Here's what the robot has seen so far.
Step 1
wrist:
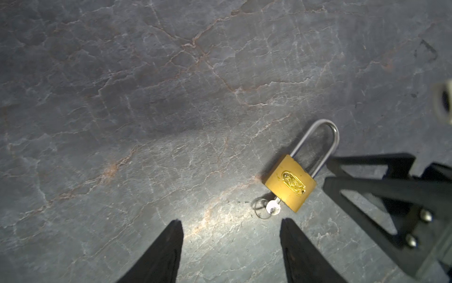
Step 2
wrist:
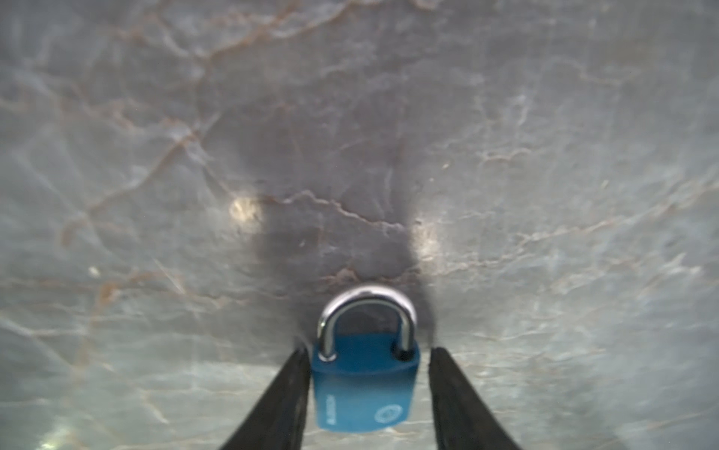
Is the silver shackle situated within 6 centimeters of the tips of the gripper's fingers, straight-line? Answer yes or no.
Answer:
yes
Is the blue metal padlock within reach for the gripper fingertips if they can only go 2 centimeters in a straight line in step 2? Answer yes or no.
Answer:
yes
